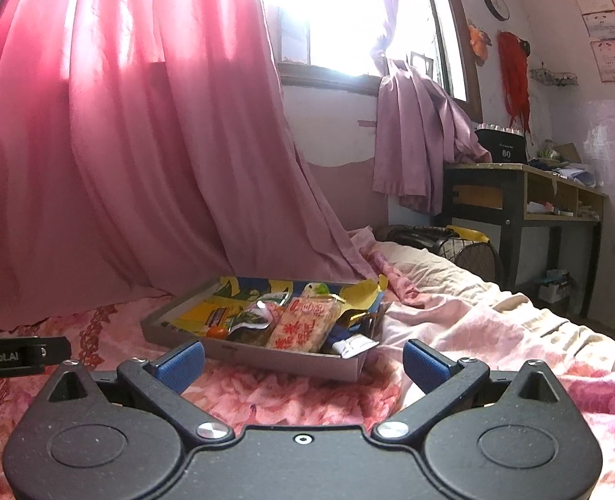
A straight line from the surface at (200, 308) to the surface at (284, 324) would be 247 millimeters long.
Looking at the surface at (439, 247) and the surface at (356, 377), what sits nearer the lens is the surface at (356, 377).
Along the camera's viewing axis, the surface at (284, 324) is 412 millimeters out.
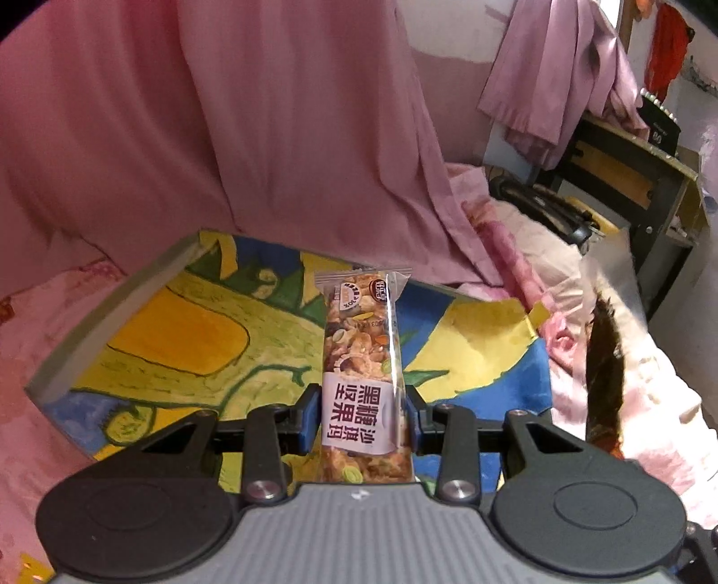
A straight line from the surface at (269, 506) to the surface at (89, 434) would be 211 millimeters long.
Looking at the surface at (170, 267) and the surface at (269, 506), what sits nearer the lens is the surface at (269, 506).
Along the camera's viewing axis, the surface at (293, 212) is 446 millimeters out.
